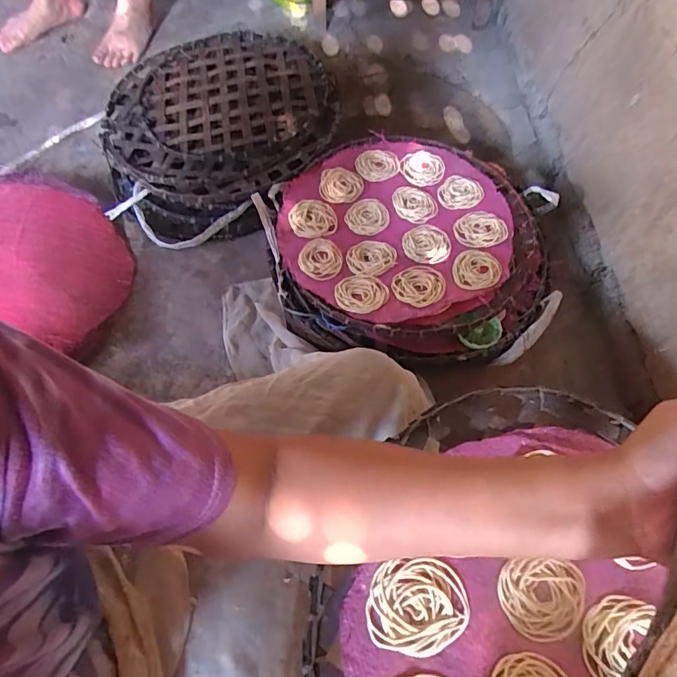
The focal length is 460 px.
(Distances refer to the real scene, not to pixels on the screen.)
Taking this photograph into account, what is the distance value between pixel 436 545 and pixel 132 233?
744 mm

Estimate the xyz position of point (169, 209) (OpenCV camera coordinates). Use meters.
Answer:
(-0.298, -0.228, 0.808)

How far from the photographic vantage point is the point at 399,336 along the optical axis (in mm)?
620

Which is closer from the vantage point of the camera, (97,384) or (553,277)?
(97,384)

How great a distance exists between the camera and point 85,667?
334mm

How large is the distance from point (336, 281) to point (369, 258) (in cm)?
6.2

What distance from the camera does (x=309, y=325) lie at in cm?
65.7

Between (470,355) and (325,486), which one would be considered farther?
(470,355)

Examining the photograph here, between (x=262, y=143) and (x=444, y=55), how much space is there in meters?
0.656

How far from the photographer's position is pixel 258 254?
796mm

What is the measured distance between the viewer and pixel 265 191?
77.5 cm

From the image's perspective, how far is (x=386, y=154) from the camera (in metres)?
0.757

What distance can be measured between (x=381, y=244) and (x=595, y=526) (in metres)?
0.494

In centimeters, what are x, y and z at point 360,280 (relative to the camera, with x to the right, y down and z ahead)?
(3.2, -8.2, 64.7)

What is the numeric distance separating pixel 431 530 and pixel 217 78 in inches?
34.60

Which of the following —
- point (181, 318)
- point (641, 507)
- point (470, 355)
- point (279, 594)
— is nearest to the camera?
point (641, 507)

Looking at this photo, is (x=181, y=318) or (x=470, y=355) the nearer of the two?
(x=470, y=355)

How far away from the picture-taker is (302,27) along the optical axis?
43.37 inches

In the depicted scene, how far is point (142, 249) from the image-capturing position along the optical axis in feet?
2.603

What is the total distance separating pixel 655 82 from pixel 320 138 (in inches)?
20.17

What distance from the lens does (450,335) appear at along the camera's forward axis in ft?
2.052

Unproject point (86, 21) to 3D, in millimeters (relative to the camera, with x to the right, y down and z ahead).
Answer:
(-553, -694, 1005)

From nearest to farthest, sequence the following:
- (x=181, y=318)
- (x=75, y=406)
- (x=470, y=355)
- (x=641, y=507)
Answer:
(x=75, y=406), (x=641, y=507), (x=470, y=355), (x=181, y=318)
